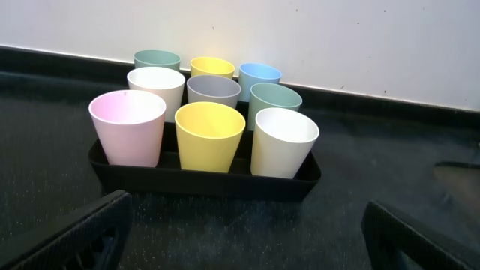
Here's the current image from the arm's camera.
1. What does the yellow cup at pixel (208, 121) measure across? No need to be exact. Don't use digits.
Six centimetres
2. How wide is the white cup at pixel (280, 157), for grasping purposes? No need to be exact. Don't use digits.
Seven centimetres
